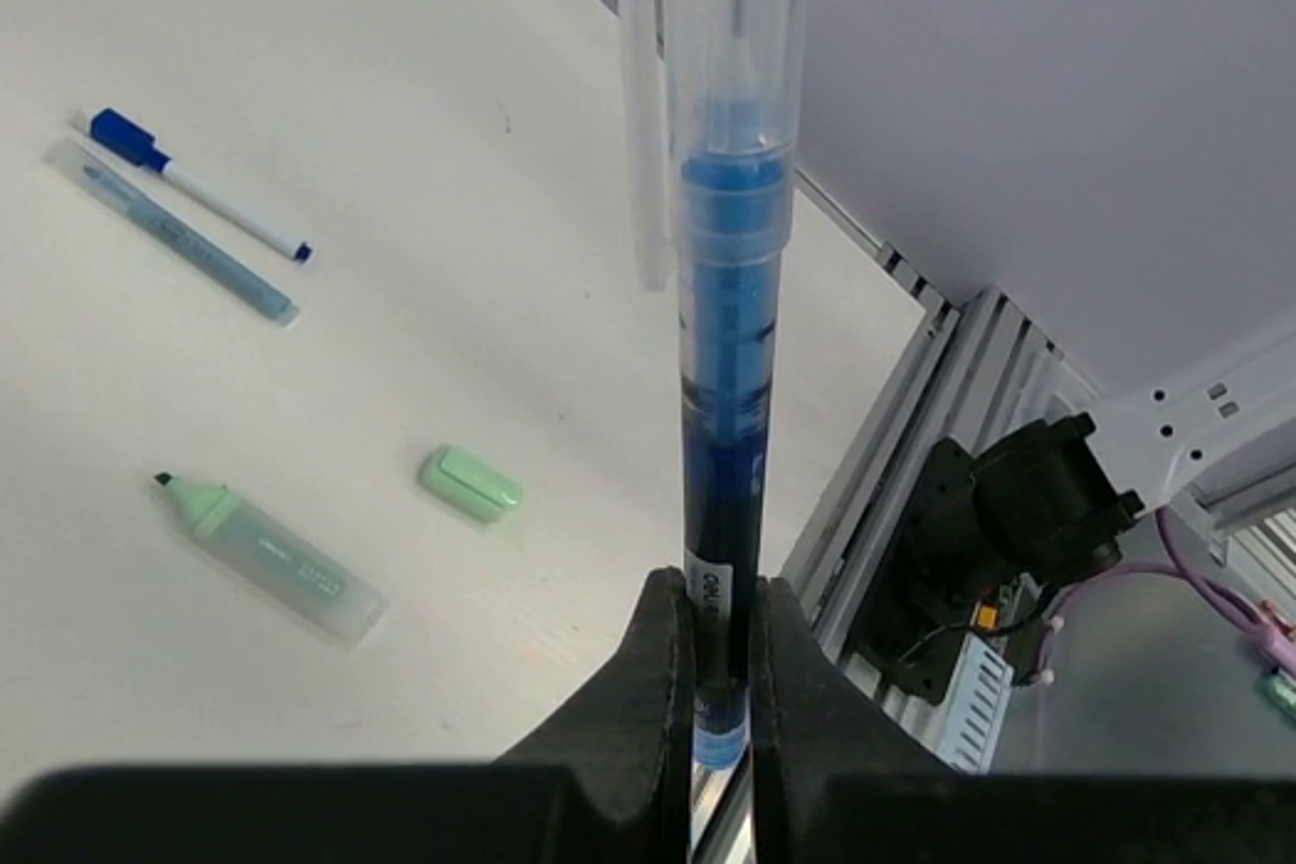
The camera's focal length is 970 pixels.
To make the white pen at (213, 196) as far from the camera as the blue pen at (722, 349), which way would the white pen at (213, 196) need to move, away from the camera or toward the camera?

Toward the camera

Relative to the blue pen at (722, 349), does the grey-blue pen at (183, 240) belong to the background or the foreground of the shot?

The background

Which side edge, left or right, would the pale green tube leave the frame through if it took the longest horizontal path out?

Right

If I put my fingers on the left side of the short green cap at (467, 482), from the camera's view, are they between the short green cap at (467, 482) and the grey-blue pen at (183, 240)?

Yes

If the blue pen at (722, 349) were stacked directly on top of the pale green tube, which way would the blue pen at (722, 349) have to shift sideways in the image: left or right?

Left

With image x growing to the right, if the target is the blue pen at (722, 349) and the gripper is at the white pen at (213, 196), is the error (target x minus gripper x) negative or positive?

Positive

